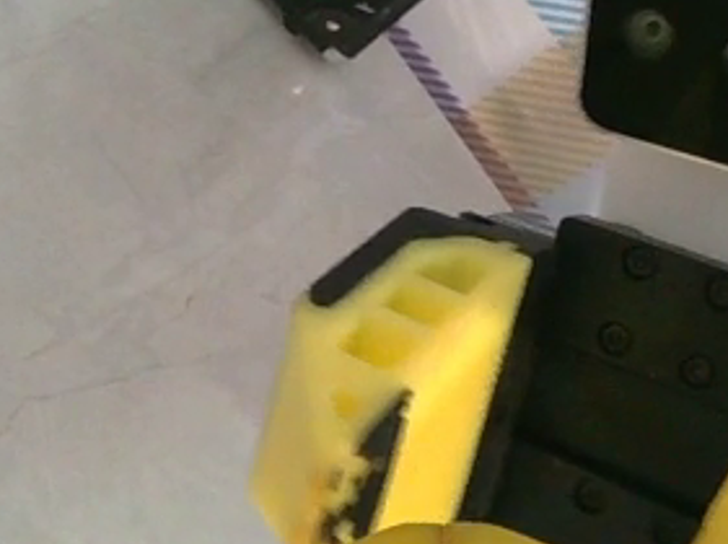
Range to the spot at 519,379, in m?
Estimated at 0.189 m.
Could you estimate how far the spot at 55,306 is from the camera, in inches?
About 15.8 in.
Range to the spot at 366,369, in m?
Approximately 0.145 m.
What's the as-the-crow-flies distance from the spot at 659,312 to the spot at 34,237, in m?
Around 0.293 m, point to point.
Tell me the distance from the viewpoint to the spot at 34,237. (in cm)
That's 41.0 cm.
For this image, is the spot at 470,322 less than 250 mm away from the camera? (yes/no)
Yes
